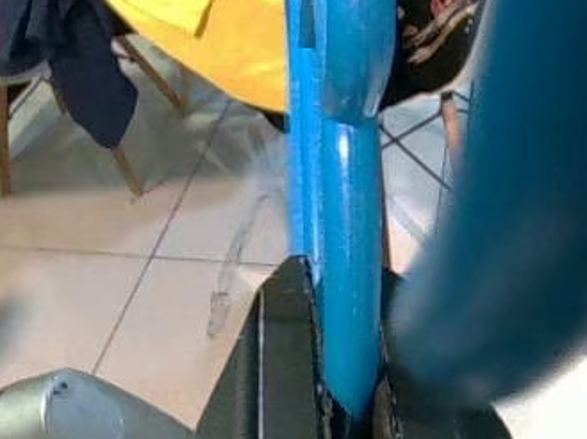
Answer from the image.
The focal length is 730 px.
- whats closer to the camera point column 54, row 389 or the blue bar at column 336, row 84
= blue bar at column 336, row 84
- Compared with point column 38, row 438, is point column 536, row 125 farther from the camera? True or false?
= False.
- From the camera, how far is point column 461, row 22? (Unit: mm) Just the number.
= 954
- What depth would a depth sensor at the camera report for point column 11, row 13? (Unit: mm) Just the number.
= 827
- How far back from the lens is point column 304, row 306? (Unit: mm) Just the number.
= 86
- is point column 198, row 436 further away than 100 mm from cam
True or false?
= False.
